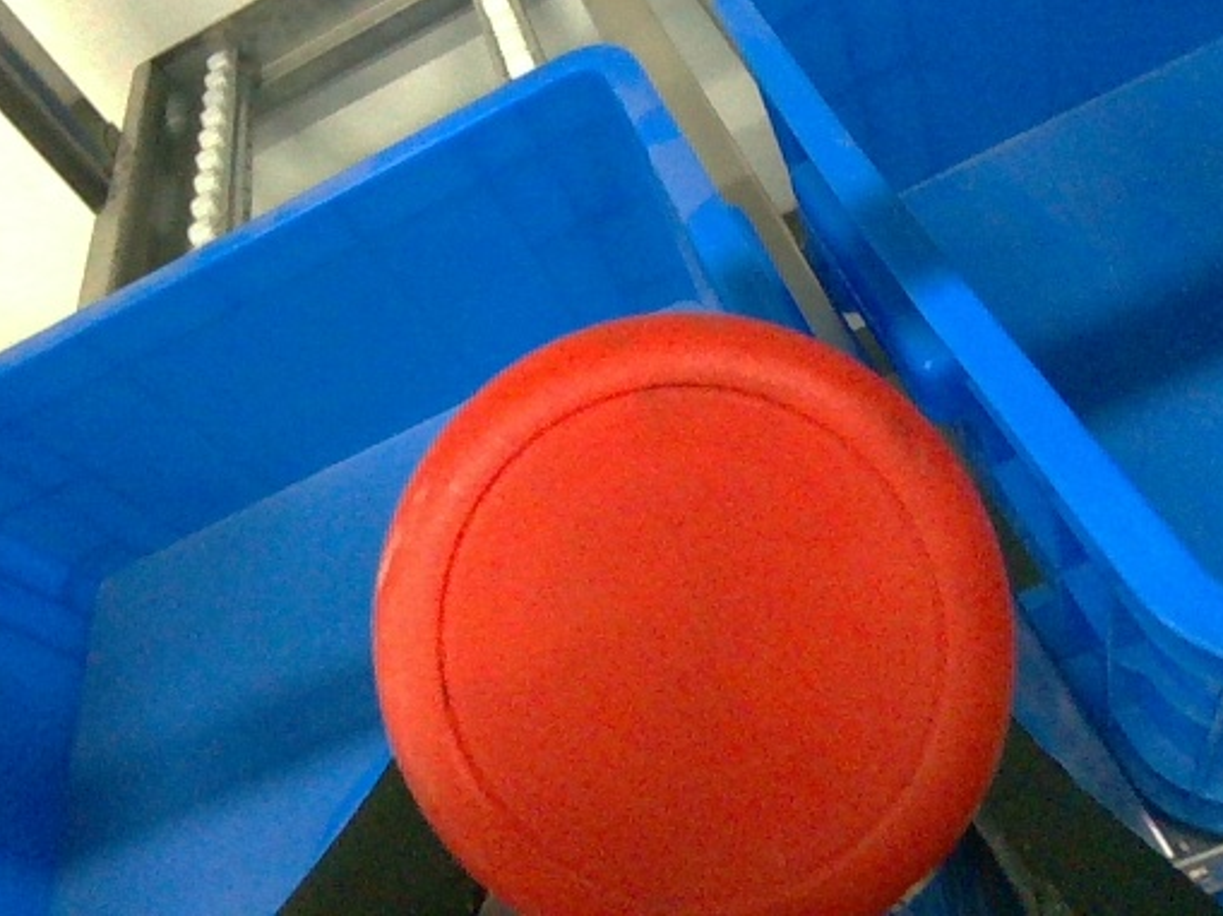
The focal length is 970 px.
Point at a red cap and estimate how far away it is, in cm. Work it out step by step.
Position in the image: (695, 614)
Endpoints: (376, 614), (1010, 614)
Apparent size = 1010 - 376 = 634 px
Actual size ≈ 4.1 cm
Depth = focal length × actual size / apparent size = 970 × 4.1 / 634 = 6.3 cm
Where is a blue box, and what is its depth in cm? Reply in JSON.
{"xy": [1046, 63], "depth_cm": 46.3}
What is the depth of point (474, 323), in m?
0.482
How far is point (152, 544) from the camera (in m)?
0.548
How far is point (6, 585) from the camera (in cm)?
50.1
